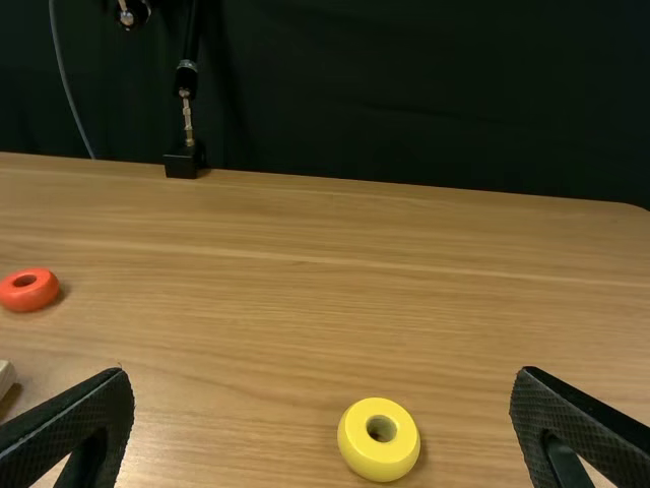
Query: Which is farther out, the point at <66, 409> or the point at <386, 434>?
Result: point at <386, 434>
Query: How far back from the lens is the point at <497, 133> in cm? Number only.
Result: 64.8
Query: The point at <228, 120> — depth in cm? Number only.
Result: 69.4
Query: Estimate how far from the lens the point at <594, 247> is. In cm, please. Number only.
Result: 48.2
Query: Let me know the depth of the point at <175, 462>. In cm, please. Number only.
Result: 22.9
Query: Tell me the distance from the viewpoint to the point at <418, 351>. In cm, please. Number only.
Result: 31.6
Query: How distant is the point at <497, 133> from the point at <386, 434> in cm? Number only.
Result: 56.8
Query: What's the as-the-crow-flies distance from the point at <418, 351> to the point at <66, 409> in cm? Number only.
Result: 28.0
